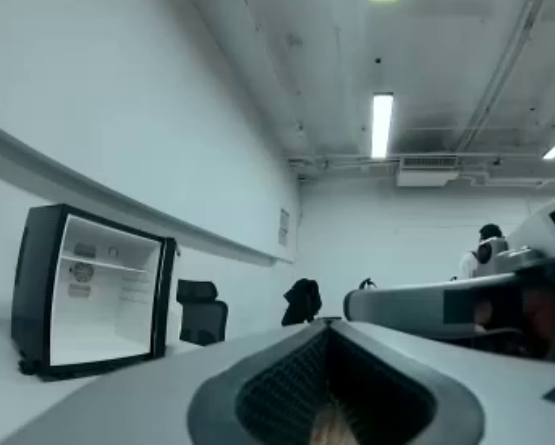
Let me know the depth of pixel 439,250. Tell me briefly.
It's about 360 cm away.
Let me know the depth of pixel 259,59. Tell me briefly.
It's about 219 cm away.
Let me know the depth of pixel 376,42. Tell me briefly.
It's about 194 cm away.
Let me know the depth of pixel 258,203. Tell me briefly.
It's about 310 cm away.
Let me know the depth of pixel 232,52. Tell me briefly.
It's about 213 cm away.
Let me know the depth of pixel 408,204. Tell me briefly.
It's about 394 cm away.
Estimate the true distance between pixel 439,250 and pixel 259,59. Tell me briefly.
Approximately 393 cm.
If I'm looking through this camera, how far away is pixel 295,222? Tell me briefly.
Around 451 cm.
